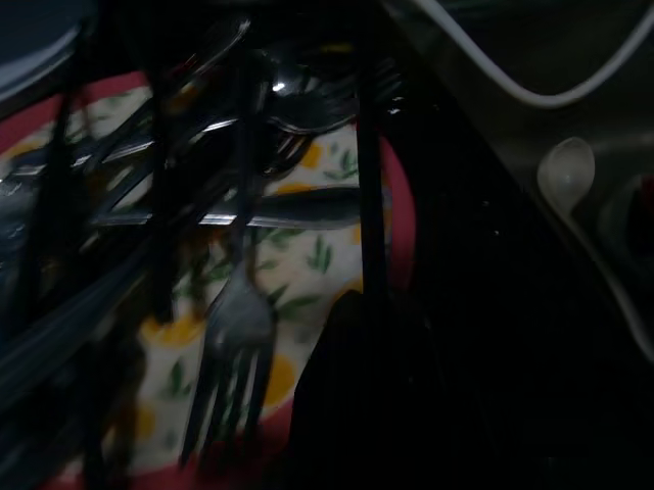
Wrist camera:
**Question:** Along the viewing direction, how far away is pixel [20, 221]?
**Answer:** Approx. 15.1 cm.

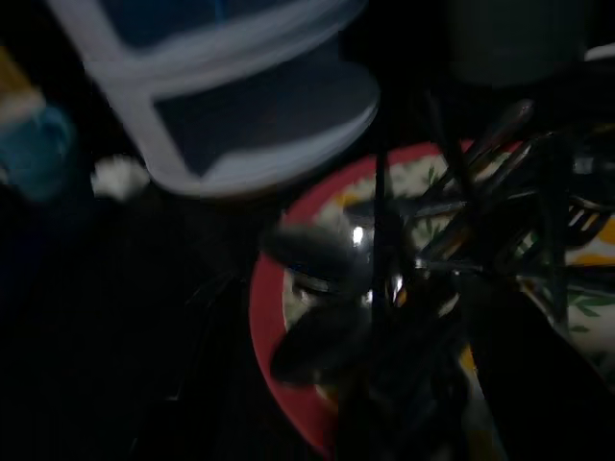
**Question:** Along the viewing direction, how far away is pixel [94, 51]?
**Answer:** Approx. 24.1 cm.

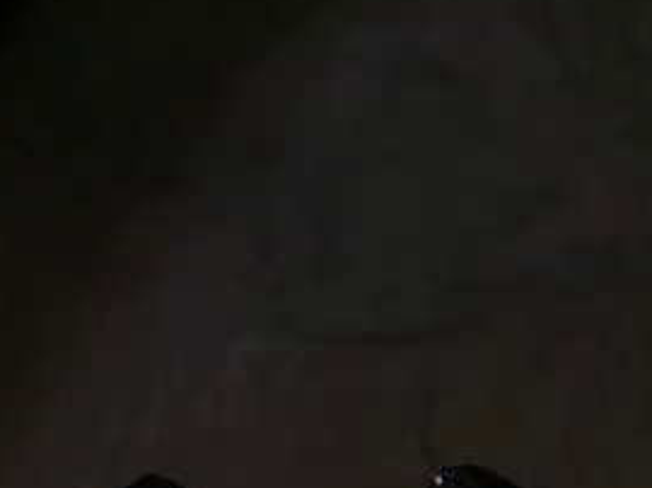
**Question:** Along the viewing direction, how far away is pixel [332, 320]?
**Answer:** Approx. 22.8 cm.

